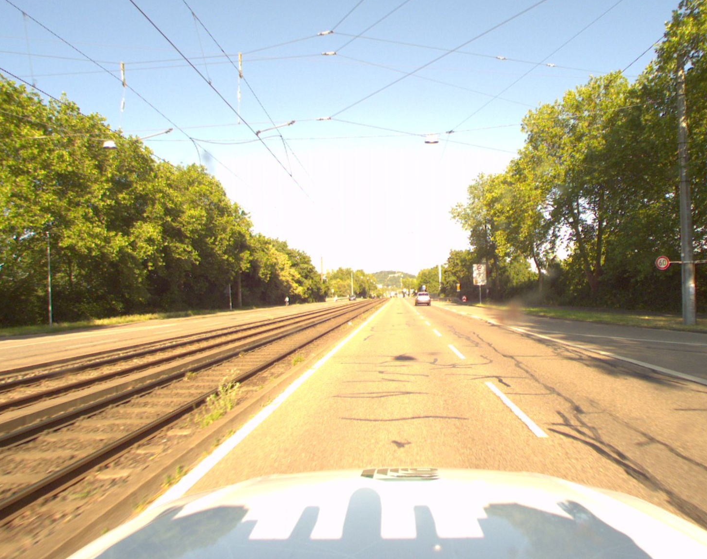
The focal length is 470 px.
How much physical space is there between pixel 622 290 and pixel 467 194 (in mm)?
33166

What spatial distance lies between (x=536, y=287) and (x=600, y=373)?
1791 inches

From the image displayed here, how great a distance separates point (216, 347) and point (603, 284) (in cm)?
3349

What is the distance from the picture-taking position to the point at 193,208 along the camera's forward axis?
5111 centimetres

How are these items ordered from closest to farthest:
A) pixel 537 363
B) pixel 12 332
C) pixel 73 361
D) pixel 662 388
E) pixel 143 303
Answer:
pixel 662 388, pixel 537 363, pixel 73 361, pixel 12 332, pixel 143 303

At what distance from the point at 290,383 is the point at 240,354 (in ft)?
17.8

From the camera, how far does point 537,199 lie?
3708 centimetres

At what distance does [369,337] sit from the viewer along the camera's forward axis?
662 inches

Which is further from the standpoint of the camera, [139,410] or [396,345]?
[396,345]

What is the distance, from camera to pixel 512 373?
28.5 ft

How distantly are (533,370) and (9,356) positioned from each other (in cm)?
1691

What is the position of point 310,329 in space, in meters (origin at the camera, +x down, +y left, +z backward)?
(2.44, 2.00, -23.16)

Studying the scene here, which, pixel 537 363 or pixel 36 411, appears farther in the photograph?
pixel 537 363

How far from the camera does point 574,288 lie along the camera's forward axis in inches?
1668

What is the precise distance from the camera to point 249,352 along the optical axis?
14.1m

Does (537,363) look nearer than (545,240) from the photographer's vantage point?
Yes

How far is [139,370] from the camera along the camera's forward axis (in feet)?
36.9

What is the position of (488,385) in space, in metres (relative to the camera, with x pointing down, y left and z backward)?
(1.73, -2.27, -7.56)

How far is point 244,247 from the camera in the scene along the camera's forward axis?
74.4 m

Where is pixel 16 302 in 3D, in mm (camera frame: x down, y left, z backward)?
(1827, 25452, -38233)

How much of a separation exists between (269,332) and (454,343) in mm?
10628

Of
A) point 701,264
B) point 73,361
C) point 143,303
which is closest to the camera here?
point 73,361

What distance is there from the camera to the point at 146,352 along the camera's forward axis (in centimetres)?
1462
